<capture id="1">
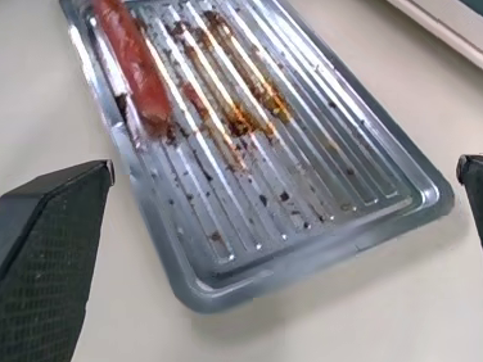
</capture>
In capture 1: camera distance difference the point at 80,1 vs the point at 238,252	9.4 centimeters.
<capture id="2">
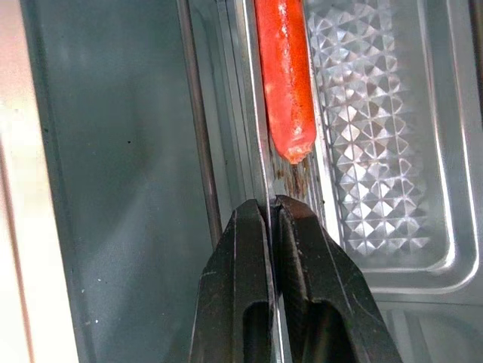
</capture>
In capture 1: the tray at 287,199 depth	25.2 centimeters.
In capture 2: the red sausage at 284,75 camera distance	9.3 centimeters.
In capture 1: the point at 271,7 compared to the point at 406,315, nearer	The point at 406,315.
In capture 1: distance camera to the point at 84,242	9.1 centimeters.
